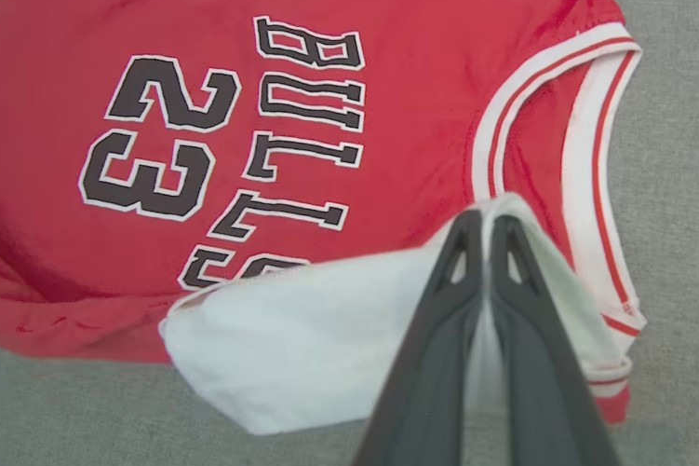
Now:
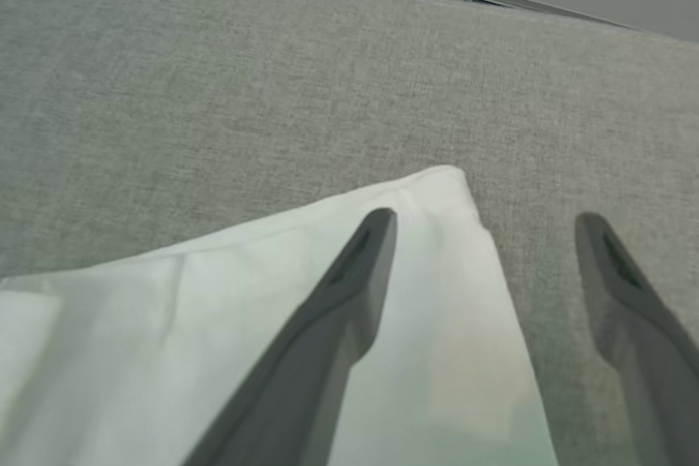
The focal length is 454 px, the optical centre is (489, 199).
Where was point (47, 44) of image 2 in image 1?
out of view
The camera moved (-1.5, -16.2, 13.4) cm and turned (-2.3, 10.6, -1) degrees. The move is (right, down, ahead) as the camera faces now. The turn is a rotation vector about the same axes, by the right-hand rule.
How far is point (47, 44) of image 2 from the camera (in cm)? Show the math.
In image 1: out of view, so can't triangulate
Estimated depth ≈ 13.6 cm
